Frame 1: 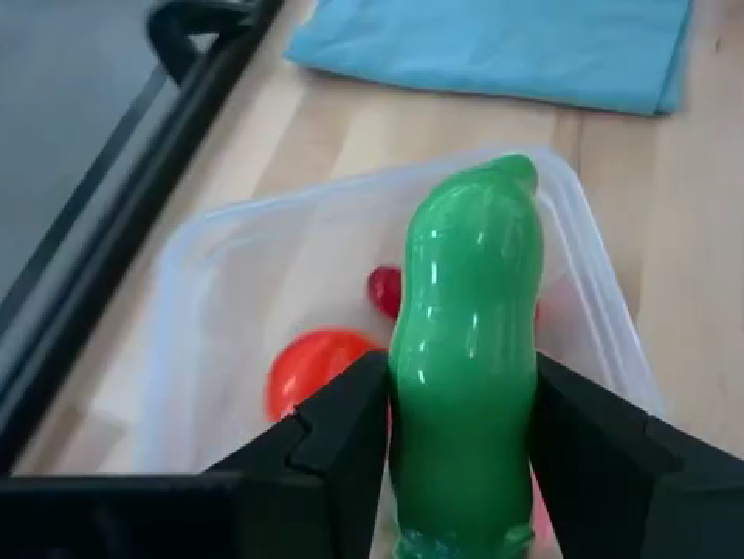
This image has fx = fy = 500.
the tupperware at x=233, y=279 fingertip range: 21.1 cm
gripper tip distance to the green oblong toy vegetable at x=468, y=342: 2.4 cm
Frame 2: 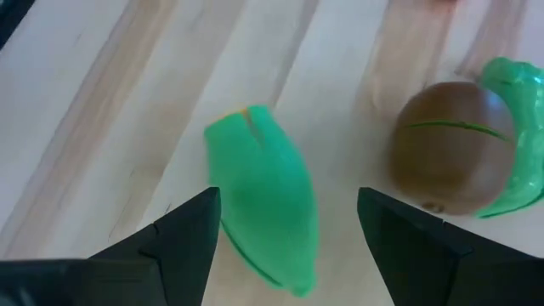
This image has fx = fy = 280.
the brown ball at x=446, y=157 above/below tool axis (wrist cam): up: 1.2 cm
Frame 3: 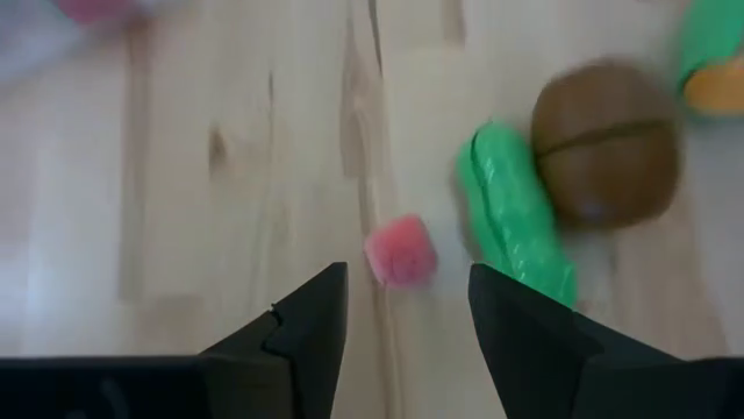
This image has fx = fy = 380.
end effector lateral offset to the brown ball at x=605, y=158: right: 7.7 cm
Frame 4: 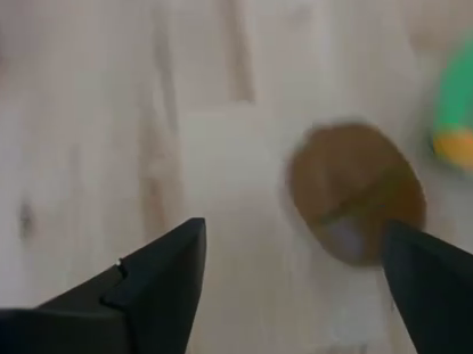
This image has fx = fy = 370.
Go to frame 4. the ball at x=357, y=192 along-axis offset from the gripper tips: 5.2 cm
